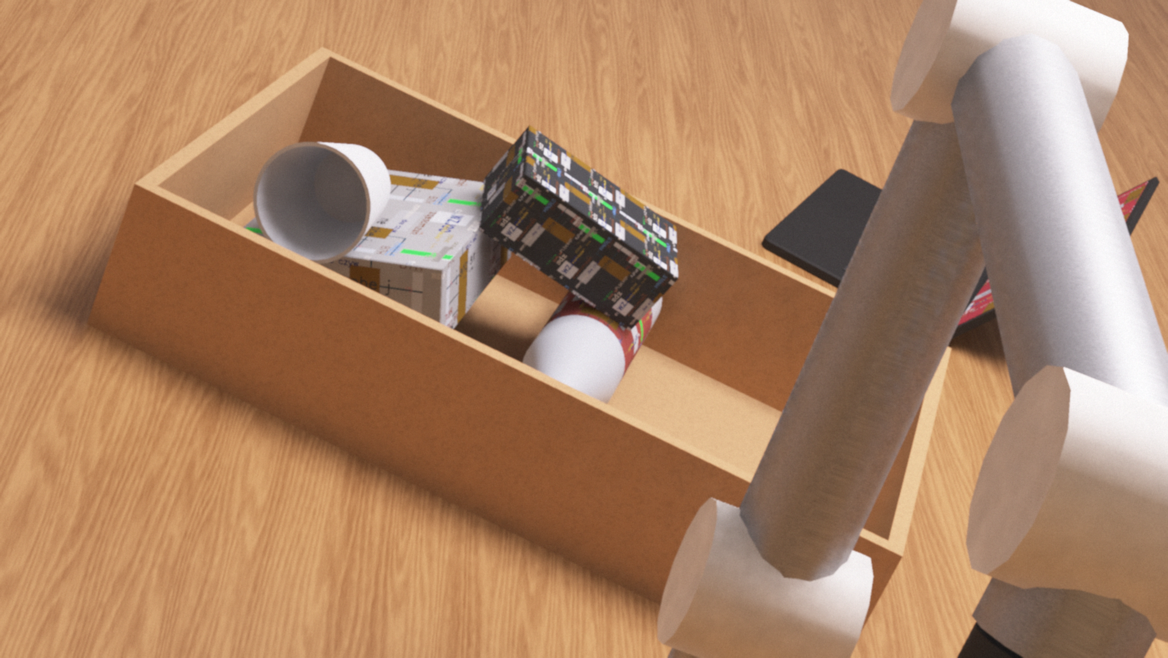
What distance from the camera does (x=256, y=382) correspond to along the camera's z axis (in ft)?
5.473

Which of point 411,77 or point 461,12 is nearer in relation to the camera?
point 411,77

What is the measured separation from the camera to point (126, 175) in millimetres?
1914

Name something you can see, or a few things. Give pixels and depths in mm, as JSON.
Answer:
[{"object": "box", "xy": [579, 229], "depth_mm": 1805}]

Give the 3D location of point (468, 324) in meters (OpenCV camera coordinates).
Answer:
(-0.096, -0.004, 1.916)

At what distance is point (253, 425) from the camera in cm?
165.2

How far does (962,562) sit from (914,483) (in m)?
0.219

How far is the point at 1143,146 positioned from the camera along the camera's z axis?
3201 mm

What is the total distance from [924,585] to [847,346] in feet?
1.824

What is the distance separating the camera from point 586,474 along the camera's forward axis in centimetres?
163.3

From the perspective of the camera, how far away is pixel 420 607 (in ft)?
5.038

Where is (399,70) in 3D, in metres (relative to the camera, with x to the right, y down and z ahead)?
(-0.189, -0.264, 2.358)

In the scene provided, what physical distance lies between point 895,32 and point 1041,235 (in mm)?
2157

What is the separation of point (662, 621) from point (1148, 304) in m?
0.444

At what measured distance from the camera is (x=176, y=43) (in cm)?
219.5

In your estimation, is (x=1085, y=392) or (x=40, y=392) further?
(x=40, y=392)

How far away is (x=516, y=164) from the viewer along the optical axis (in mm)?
1820
